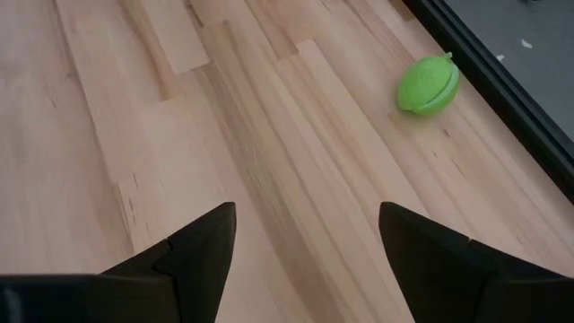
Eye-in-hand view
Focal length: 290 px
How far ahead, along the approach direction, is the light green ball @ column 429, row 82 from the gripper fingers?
Roughly 7.6 in

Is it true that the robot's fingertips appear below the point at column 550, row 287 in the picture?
No

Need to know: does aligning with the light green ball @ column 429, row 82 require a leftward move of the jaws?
No

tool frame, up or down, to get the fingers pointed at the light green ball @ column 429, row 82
Up

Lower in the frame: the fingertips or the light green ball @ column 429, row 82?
The fingertips

